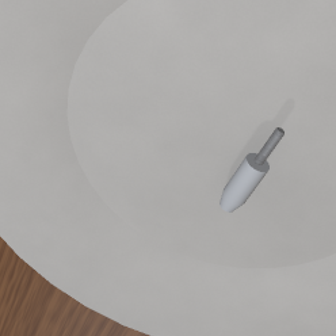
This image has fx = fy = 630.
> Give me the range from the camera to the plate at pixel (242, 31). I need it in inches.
Estimated at 8.7 inches.
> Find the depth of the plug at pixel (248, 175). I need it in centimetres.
About 24.7 centimetres from the camera.
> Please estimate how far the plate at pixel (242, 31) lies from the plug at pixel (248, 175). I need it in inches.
It comes to 2.2 inches.
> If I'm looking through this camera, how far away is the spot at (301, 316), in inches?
11.6 inches.
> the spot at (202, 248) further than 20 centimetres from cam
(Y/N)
Y
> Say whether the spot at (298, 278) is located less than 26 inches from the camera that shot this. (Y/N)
Y
